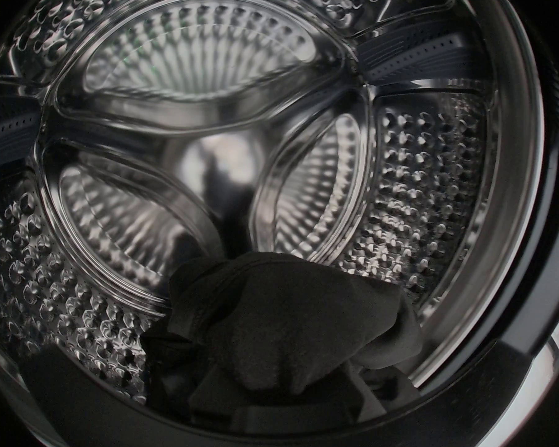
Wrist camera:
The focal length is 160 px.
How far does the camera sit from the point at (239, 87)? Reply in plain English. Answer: From where the picture was taken, the point at (239, 87) is about 126 millimeters away.
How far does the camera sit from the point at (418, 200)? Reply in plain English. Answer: From where the picture was taken, the point at (418, 200) is about 173 millimeters away.
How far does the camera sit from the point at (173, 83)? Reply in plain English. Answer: From where the picture was taken, the point at (173, 83) is about 102 millimeters away.
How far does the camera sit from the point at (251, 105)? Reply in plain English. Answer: From where the picture was taken, the point at (251, 105) is about 136 millimeters away.
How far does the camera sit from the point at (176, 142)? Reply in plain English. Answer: From where the picture was taken, the point at (176, 142) is about 124 millimeters away.
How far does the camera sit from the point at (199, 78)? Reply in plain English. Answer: From where the picture was taken, the point at (199, 78) is about 110 millimeters away.
